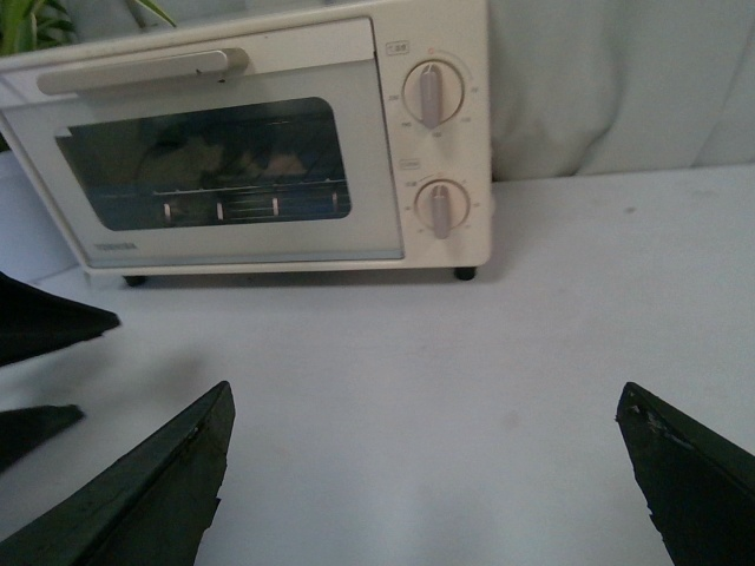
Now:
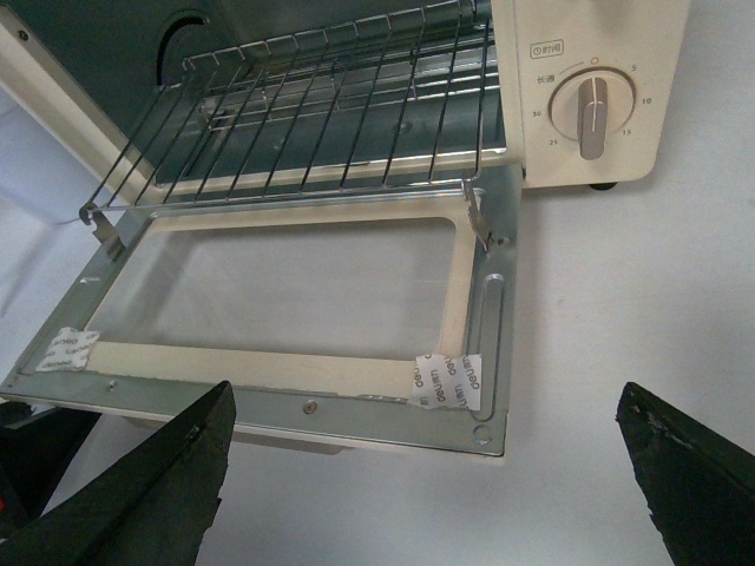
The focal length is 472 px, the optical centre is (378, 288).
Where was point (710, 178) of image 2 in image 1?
[536, 276]
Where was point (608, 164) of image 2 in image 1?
[458, 251]
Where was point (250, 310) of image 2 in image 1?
[172, 351]
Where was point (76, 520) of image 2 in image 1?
on the gripper
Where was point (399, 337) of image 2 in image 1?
[295, 370]
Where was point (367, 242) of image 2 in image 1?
[282, 307]
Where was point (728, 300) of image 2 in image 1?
[540, 347]
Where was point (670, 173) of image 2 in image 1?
[511, 273]
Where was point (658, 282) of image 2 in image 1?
[495, 336]
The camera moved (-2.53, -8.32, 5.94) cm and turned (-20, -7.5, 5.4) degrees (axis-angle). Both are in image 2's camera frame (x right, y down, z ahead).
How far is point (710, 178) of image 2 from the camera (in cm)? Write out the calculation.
Match in image 1: (536, 276)
Lens distortion: small
With the camera's turn undone = (536, 276) rotated by (20, 7.5, -5.4) degrees = (615, 76)
Disparity in y = 76 − 178 = -102 px
Pixels from centre = 76 − 288 = -212 px
Depth = (focal length × move down − pixels from centre × move ahead) ÷ disparity = (472 × (-8.32) − (-212) × 5.94) ÷ (-102) = (-3927.04 − (-1259.28)) ÷ (-102) = -2667.76 ÷ (-102) = 26.2 cm
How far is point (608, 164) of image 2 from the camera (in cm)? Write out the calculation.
Match in image 1: (458, 251)
Lens distortion: small
With the camera's turn undone = (458, 251) rotated by (20, 7.5, -5.4) degrees = (523, 57)
Disparity in y = 57 − 164 = -107 px
Pixels from centre = 57 − 288 = -231 px
Depth = (focal length × move down − pixels from centre × move ahead) ÷ disparity = (472 × (-8.32) − (-231) × 5.94) ÷ (-107) = (-3927.04 − (-1372.14)) ÷ (-107) = -2554.9 ÷ (-107) = 23.9 cm
